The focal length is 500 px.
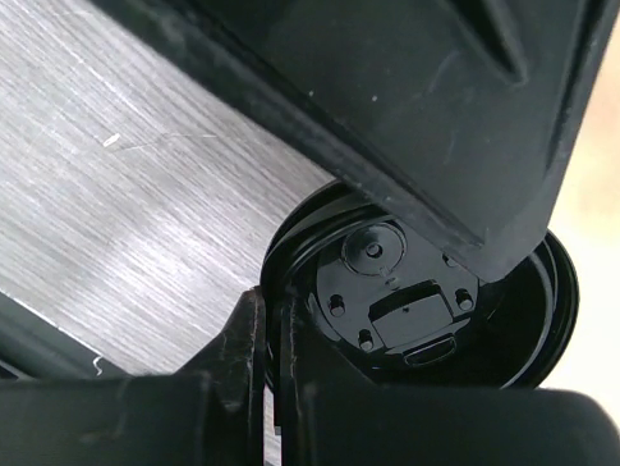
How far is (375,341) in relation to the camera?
15.7 cm

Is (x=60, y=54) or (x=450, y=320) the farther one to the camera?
(x=60, y=54)

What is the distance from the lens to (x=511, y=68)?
2.53 inches

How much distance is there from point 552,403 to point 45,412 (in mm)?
35

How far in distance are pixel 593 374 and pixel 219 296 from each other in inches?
8.30

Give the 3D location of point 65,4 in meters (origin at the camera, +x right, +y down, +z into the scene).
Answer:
(-0.105, -0.098, 0.211)

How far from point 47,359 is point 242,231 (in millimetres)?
128

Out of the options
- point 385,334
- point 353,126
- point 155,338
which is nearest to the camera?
point 353,126

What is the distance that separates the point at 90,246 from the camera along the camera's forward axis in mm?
245

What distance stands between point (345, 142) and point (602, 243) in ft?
0.763

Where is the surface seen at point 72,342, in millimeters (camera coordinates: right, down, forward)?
(-128, 59, 260)

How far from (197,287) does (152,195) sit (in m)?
0.055

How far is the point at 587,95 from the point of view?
2.78 inches

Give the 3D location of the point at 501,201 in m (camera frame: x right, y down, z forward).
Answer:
(0.030, -0.005, 0.079)

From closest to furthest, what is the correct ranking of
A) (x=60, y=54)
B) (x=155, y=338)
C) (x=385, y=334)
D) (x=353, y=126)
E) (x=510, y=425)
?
(x=510, y=425) → (x=353, y=126) → (x=385, y=334) → (x=60, y=54) → (x=155, y=338)

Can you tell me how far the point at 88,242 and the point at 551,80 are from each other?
0.229 metres

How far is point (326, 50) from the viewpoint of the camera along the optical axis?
0.055m

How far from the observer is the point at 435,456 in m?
0.032

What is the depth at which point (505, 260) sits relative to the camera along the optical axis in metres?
0.089

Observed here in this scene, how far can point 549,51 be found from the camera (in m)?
0.065

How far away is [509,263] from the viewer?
9.1 cm

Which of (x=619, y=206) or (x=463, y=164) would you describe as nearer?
(x=463, y=164)
